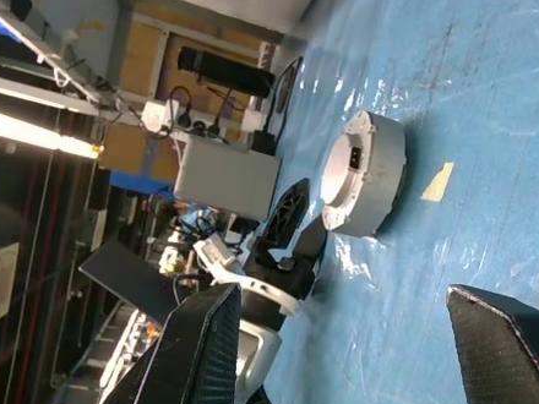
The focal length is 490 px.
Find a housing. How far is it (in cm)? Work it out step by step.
Position in the image: (361, 174)
Endpoints: (346, 234), (380, 115)
Apparent size = √((380 − 346)² + (234 − 115)²) = 124 px
Real size ≈ 8.6 cm
Distance from the camera = focal length × real size / apparent size = 490 × 8.6 / 124 = 34.0 cm
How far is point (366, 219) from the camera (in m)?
0.341
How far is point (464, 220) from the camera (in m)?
0.269
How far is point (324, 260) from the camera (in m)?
0.501
